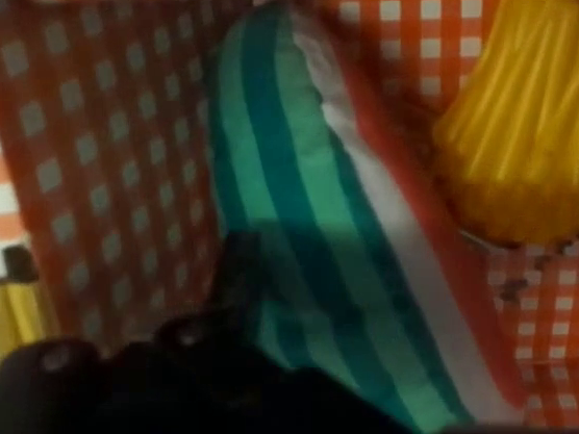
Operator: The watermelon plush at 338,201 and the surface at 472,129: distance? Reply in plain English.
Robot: Roughly 5.2 centimetres.
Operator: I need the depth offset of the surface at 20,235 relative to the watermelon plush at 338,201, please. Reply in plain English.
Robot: Close to -2.3 centimetres.
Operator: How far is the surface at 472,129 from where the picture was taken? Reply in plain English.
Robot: The camera is 18.8 centimetres from the surface at 472,129.
